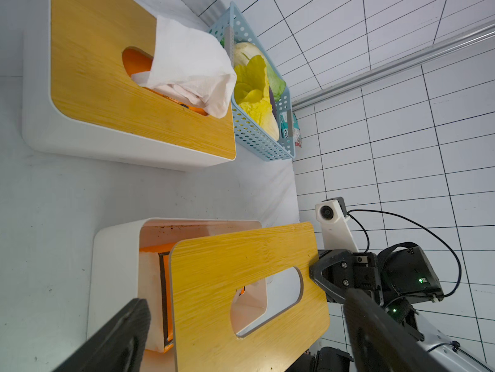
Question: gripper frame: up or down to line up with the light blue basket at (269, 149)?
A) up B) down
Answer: B) down

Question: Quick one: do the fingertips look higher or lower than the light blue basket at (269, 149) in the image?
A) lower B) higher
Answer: A) lower

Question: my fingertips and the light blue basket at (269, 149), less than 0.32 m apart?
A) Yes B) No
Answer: B) No

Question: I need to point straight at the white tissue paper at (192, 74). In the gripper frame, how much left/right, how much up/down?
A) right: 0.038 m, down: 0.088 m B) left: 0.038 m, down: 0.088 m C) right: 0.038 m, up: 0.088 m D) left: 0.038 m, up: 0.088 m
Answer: D) left: 0.038 m, up: 0.088 m

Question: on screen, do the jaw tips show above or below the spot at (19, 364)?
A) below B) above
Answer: B) above

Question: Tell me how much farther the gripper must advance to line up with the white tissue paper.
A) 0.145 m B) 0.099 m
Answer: A) 0.145 m

